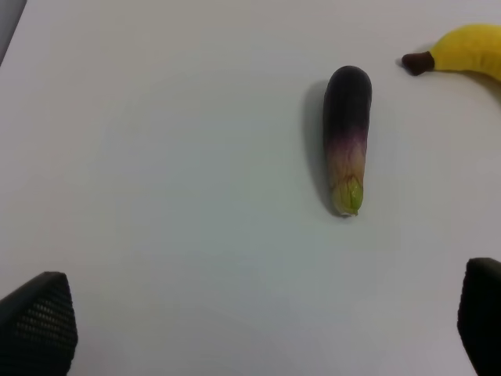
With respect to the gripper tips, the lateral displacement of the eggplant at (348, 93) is 8.8 centimetres right.
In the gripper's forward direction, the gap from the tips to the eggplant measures 33.4 centimetres.
